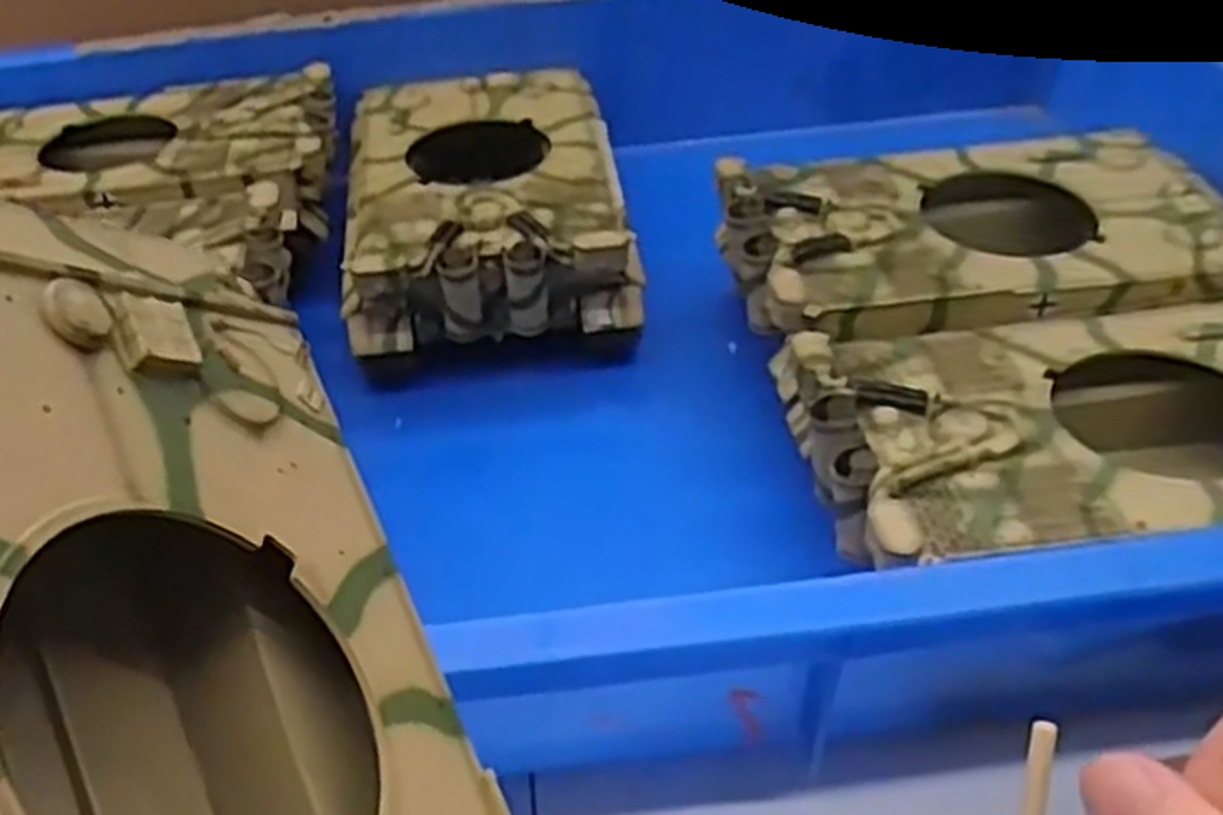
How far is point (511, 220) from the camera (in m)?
0.412
